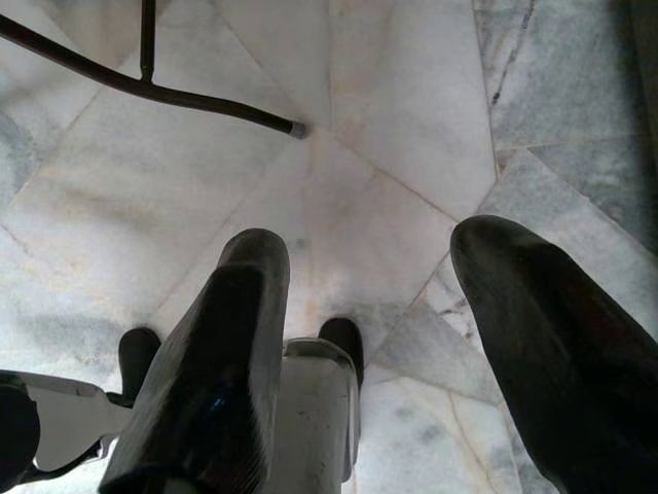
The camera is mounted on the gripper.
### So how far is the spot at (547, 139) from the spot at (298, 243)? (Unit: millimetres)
Straight line: 439 mm.

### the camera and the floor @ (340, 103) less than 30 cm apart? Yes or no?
no

